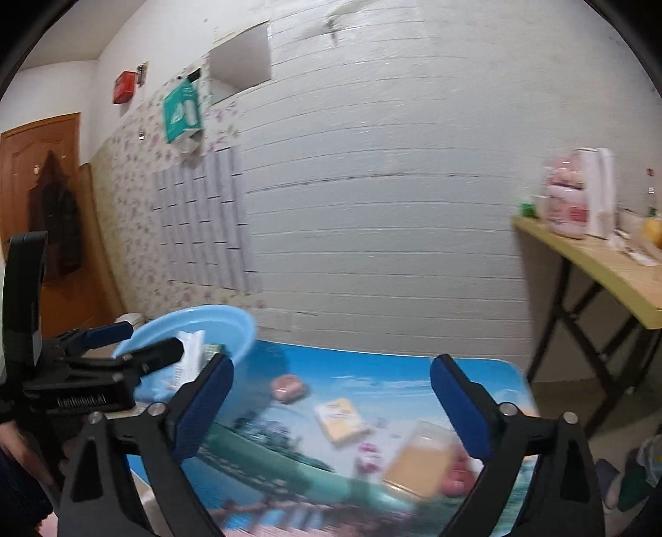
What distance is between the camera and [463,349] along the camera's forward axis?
810 mm

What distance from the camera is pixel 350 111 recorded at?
63.0 centimetres

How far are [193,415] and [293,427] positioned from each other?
26.1 cm

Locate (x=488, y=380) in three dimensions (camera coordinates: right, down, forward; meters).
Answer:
(0.242, 0.150, 0.316)

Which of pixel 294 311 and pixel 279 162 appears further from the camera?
pixel 294 311

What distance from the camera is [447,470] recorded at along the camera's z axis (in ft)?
0.644

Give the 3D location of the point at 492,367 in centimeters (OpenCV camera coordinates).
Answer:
(26.4, 13.9, 34.0)

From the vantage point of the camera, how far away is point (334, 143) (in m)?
0.688

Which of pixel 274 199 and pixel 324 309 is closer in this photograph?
pixel 274 199

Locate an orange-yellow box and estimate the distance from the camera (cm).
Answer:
[420,459], 21.4 cm

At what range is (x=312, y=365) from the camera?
0.409m

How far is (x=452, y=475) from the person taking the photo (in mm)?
191

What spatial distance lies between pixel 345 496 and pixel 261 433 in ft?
0.450

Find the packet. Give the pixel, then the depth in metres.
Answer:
(341, 419), 0.271 metres

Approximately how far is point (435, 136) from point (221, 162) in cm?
76.1

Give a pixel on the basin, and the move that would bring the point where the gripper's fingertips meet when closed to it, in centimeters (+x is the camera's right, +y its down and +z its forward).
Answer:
(231, 326), offset (-17.7, 4.0, 28.8)

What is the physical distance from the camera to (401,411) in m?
0.297

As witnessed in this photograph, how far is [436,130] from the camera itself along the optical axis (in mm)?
577

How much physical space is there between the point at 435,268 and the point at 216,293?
3.100ft

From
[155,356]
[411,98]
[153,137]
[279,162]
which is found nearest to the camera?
[155,356]
